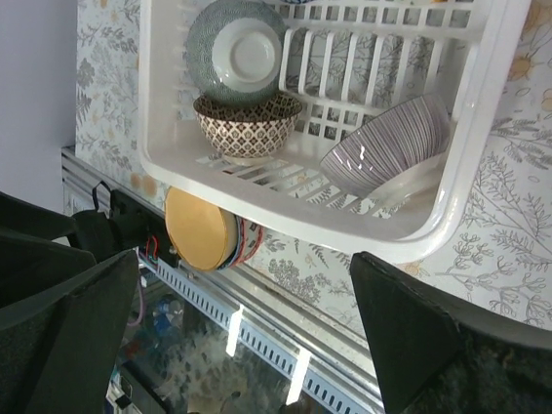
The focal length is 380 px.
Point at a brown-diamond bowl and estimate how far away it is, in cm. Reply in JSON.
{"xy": [247, 135], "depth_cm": 37.0}
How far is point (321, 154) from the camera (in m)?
0.43
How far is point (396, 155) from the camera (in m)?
0.28
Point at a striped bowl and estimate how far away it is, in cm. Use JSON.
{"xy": [410, 133], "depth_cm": 27.4}
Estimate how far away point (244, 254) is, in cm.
44.3
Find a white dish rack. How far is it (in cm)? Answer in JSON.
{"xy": [440, 48], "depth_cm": 34.3}
